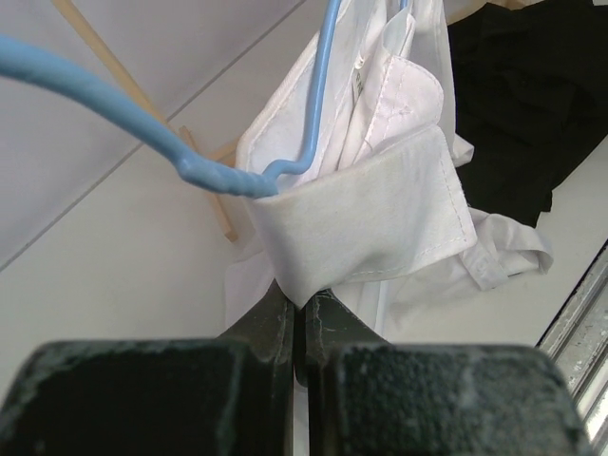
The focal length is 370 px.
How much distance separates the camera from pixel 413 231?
0.125 metres

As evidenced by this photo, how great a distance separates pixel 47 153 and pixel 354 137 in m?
0.694

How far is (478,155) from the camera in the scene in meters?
0.459

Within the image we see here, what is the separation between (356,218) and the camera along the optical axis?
103 millimetres

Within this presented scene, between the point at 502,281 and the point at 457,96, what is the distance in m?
0.251

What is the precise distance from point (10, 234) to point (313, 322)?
0.782 m

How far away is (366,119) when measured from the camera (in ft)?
0.449

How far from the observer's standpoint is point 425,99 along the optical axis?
0.465 feet

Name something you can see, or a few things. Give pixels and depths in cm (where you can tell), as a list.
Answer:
- shirt (361, 223): 10.4 cm
- light blue hanger (315, 104)

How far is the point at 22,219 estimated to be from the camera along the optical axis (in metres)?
0.660

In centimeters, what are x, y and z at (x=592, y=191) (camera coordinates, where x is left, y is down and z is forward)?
(-34.1, -4.5, 43.7)

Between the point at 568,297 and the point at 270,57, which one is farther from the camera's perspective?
the point at 270,57

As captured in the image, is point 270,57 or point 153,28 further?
point 270,57

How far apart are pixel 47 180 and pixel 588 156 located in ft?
2.764

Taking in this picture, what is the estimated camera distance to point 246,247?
531 millimetres

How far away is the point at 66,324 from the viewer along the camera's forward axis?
21.80 inches

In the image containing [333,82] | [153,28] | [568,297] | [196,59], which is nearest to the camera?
[333,82]

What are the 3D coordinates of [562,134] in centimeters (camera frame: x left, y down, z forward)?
(-30.4, -11.2, 43.5)
